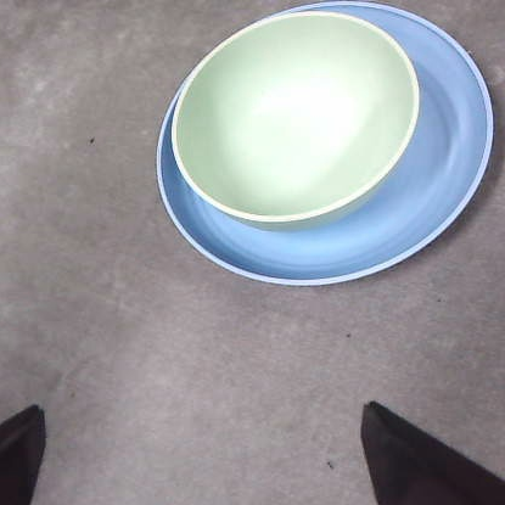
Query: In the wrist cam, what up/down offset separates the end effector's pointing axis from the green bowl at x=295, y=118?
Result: 4.6 centimeters up
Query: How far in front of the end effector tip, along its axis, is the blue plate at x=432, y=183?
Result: 22.2 centimeters
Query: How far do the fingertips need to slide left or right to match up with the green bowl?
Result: 6.1 centimeters to the right
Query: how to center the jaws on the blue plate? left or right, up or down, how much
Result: 13.5 centimeters to the right, 1.3 centimeters up
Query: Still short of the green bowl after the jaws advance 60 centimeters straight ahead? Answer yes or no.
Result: no
